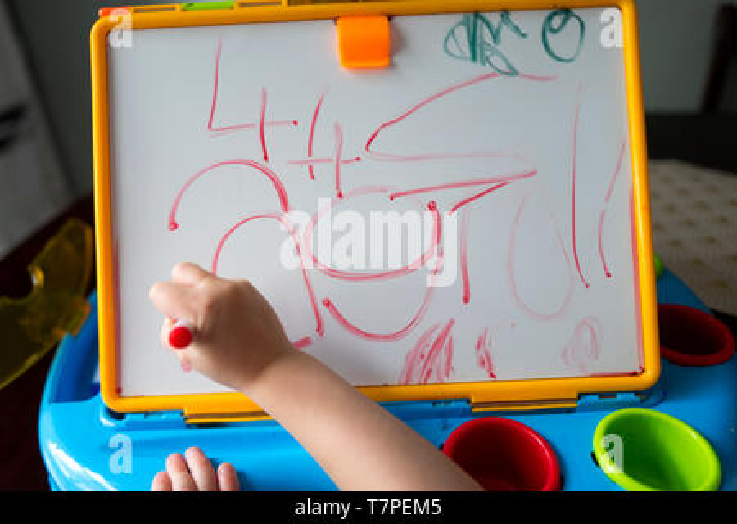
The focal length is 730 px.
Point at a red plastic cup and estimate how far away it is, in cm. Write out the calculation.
Location: (503, 456)
Endpoints: (449, 436), (559, 475)
Apparent size = √((559 - 449)² + (475 - 436)²) = 117 px
True size ≈ 7.8 cm
Depth = focal length × true size / apparent size = 730 × 7.8 / 117 = 48.7 cm
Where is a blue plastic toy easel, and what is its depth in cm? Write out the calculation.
Location: (285, 464)
Endpoints: (40, 439), (732, 410)
Apparent size = √((732 - 40)² + (439 - 410)²) = 693 px
True size ≈ 46.4 cm
Depth = focal length × true size / apparent size = 730 × 46.4 / 693 = 48.9 cm
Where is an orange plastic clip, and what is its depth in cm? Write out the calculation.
Location: (364, 41)
Endpoints: (338, 30), (390, 51)
Apparent size = √((390 - 338)² + (51 - 30)²) = 56 px
True size ≈ 3.7 cm
Depth = focal length × true size / apparent size = 730 × 3.7 / 56 = 48.2 cm
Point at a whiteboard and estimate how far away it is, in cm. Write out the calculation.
Location: (369, 171)
Endpoints: (113, 171), (629, 215)
Apparent size = √((629 - 113)² + (215 - 171)²) = 518 px
True size ≈ 34.7 cm
Depth = focal length × true size / apparent size = 730 × 34.7 / 518 = 48.9 cm
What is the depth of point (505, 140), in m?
0.49
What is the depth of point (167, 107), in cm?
48.5
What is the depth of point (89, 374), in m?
0.58
